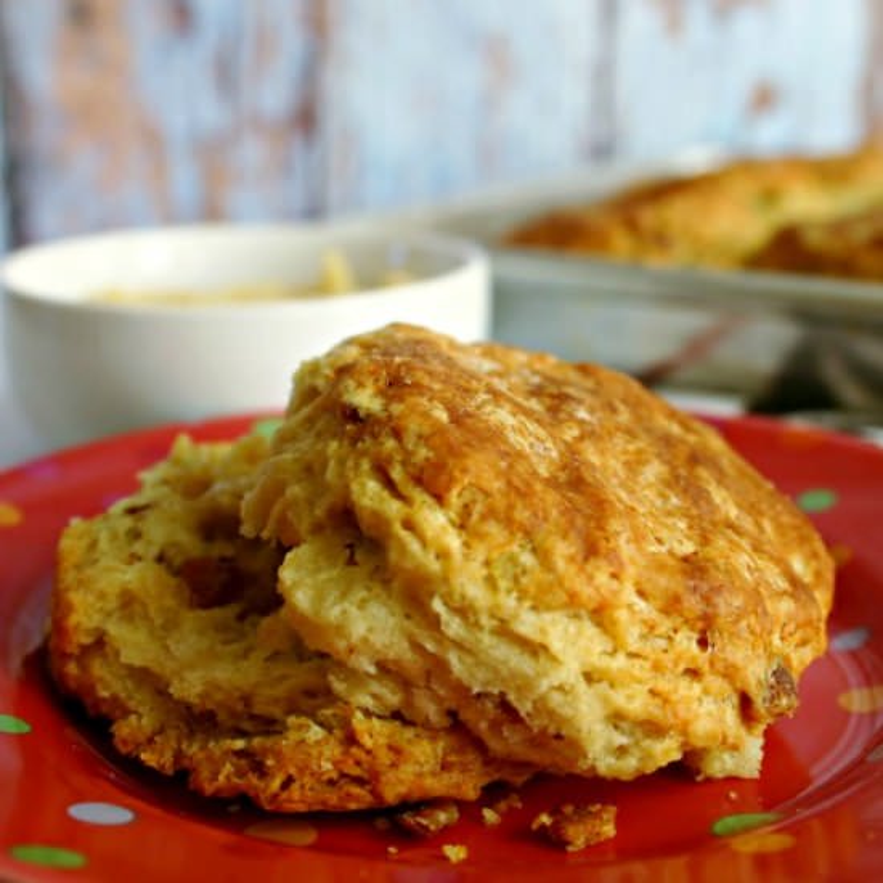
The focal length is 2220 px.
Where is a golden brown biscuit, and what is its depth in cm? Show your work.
Pixel: (442, 590)
Edge pixels: (56, 615), (827, 564)
Apparent size = sqrt((827 - 56)^2 + (615 - 564)^2) = 773 px
True size: about 9.9 cm
Depth = focal length * true size / apparent size = 2220 * 9.9 / 773 = 28.4 cm
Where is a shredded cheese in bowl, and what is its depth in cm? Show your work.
Pixel: (262, 291)
Edge pixels: (92, 297), (410, 275)
Apparent size = sqrt((410 - 92)^2 + (297 - 275)^2) = 319 px
True size: about 7.1 cm
Depth = focal length * true size / apparent size = 2220 * 7.1 / 319 = 49.4 cm
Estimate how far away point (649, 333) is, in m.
0.510
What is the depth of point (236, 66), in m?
0.689
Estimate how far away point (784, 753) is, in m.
0.300
